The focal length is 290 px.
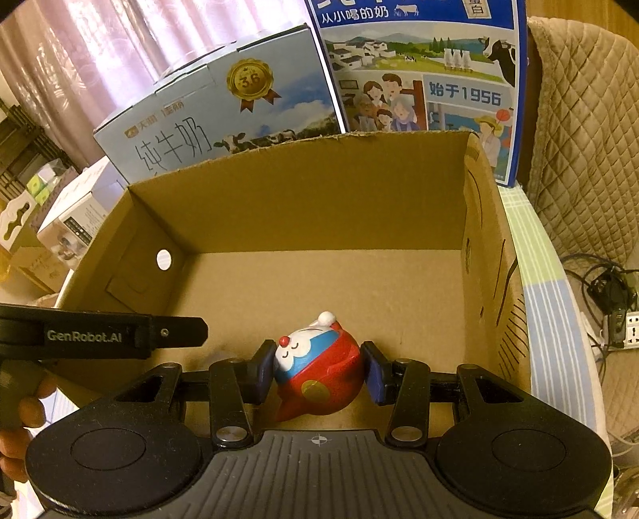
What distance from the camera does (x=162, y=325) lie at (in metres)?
0.13

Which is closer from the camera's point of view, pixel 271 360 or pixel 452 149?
pixel 271 360

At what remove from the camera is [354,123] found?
342 mm

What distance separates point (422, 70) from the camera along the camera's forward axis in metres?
0.23

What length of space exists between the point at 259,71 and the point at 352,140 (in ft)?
0.46

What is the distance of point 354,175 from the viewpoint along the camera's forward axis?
21.4 centimetres

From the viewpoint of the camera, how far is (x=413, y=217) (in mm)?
237

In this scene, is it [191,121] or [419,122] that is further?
[419,122]

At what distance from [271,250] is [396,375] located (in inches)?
9.61

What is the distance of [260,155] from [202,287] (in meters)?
0.18

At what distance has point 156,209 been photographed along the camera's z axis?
288 millimetres

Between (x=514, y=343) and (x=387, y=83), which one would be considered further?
(x=387, y=83)

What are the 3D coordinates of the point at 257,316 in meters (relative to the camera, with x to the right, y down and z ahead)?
(-0.059, 0.039, 0.282)

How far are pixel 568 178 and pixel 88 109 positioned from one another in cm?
180.6

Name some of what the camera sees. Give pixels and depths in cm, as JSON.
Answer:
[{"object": "open cardboard box", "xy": [320, 224], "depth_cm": 26.9}, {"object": "light blue milk carton", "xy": [224, 116], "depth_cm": 26.9}, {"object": "darker blue milk carton", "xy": [423, 80], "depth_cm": 24.1}]

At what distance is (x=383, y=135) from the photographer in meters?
0.18

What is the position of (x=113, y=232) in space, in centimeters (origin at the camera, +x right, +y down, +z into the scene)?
(-20.9, -4.5, 25.0)

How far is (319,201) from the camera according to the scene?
24.5 centimetres
